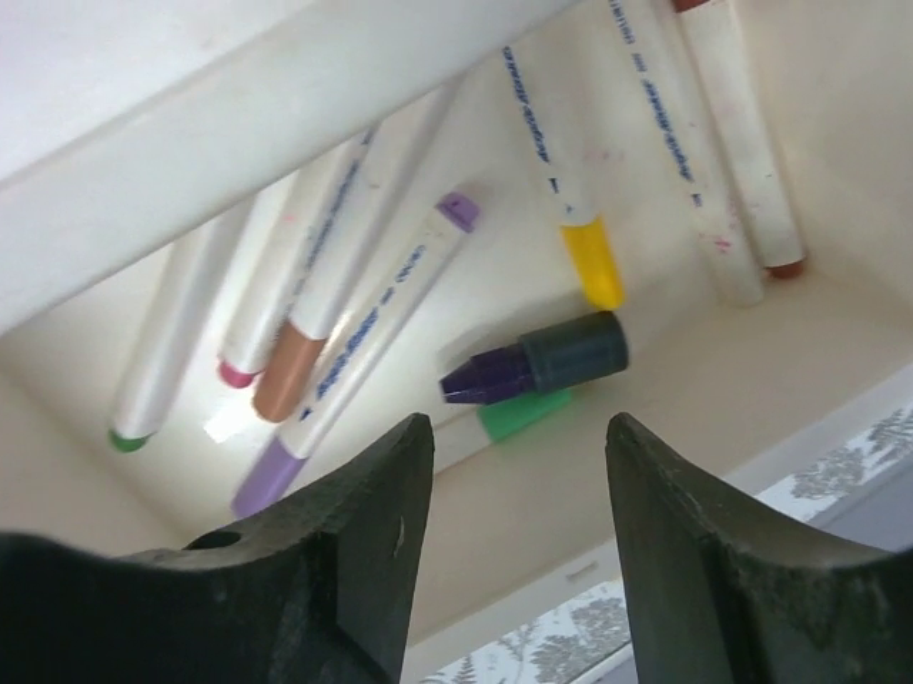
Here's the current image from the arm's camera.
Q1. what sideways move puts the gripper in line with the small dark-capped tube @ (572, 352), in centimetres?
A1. 1.6 centimetres to the right

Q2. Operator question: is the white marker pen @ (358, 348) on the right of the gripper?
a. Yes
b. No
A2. b

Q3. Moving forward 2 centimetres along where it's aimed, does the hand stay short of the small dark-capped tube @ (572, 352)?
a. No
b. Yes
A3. b

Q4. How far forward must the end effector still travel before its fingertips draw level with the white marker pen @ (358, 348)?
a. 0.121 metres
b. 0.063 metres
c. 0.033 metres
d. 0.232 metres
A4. c

